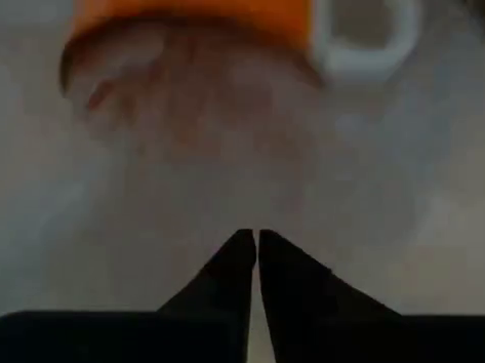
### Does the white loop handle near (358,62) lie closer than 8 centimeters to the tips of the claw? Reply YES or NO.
NO

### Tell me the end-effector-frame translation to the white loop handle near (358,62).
6.6 centimeters to the right, 5.6 centimeters up, 10.3 centimeters forward

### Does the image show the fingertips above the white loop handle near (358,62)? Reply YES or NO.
NO

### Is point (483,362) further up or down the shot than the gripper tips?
down

